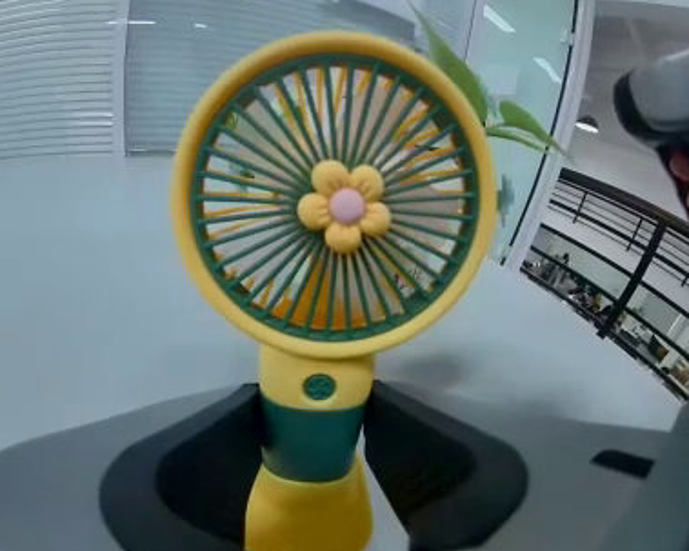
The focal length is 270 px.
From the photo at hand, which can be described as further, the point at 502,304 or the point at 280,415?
the point at 502,304

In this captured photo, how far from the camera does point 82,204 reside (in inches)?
10.69

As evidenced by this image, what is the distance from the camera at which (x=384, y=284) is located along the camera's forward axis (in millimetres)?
77

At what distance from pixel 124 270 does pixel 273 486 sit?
8.31 inches

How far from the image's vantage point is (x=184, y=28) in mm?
442

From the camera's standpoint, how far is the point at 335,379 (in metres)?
0.080

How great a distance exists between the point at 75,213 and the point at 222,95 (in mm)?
369

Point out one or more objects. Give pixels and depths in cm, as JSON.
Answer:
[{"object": "fan", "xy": [331, 204], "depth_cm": 7.1}]

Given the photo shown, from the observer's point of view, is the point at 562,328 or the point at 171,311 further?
the point at 562,328

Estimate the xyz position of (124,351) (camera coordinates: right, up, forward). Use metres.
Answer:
(-0.132, -0.049, 0.134)

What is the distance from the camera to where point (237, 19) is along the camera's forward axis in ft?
1.597

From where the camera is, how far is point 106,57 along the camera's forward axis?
1.249ft

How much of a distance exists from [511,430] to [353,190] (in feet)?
0.586

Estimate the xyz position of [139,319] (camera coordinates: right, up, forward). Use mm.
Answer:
(-140, -33, 158)

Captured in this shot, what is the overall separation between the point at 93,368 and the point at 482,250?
0.195 meters

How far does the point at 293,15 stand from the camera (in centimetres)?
53.9

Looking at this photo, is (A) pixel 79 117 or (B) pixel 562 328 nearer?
(B) pixel 562 328

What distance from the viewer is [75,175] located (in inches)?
14.13
